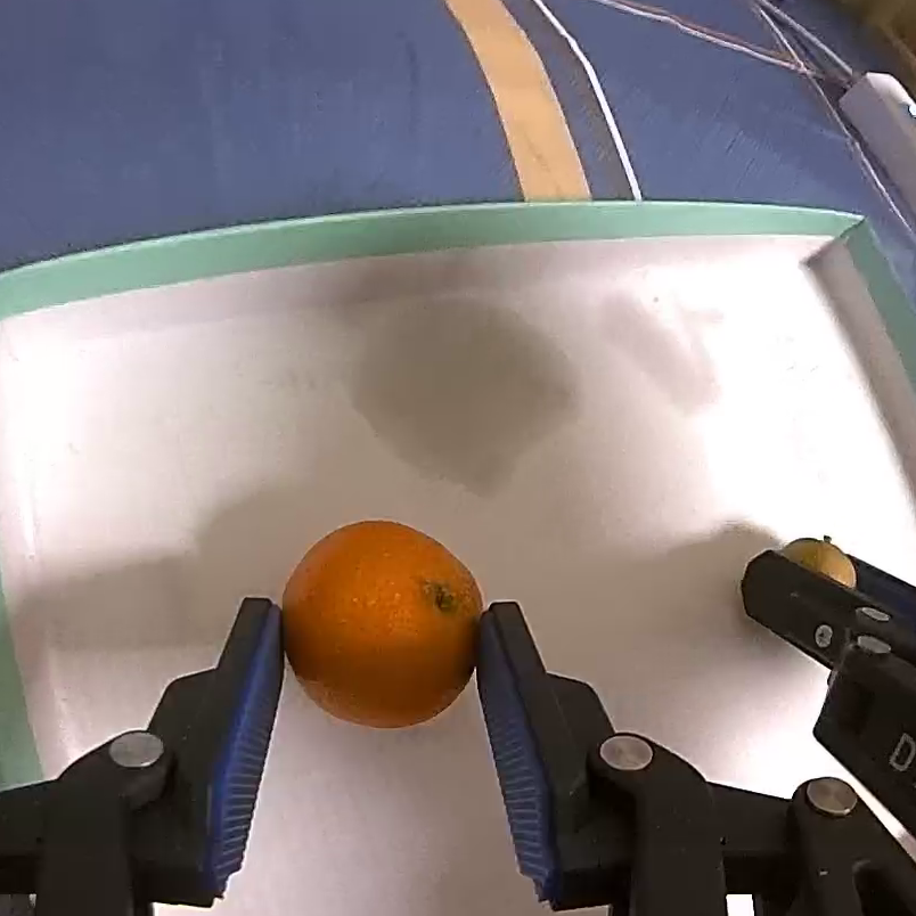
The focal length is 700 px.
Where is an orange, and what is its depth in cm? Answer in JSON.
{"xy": [383, 624], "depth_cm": 10.3}
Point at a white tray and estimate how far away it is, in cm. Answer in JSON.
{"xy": [588, 374], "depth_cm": 18.2}
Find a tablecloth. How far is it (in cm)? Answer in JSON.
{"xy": [190, 88], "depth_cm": 18.7}
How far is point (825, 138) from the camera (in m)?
0.28
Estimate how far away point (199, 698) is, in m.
0.09
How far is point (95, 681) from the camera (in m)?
0.13
